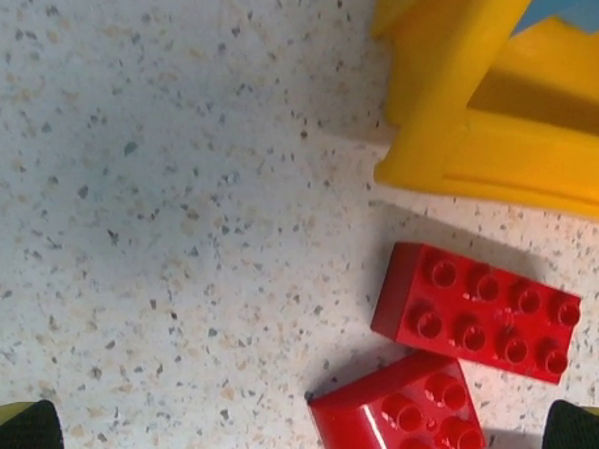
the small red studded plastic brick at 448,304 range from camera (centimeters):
15.9
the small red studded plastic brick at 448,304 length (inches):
2.6
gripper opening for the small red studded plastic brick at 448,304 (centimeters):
3.0
